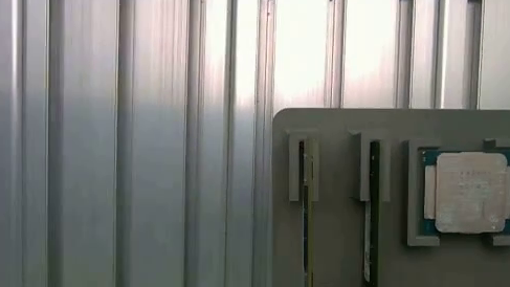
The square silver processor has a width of 46 millimetres.
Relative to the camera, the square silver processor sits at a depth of 220 millimetres.
